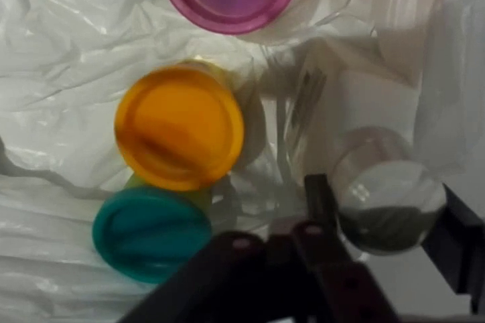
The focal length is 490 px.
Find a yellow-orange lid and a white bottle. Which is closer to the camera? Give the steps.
Yellow-orange lid: pixel (179, 118), depth ≈ 19.5 cm
White bottle: pixel (352, 118), depth ≈ 16.4 cm
Compare the depths: 16.4 < 19.5
Closer to the camera: white bottle
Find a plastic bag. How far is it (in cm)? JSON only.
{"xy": [18, 19], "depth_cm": 22.3}
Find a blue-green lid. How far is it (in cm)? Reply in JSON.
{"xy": [152, 227], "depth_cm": 20.6}
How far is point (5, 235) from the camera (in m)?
0.218
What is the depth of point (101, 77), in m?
0.234
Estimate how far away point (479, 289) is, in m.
0.114
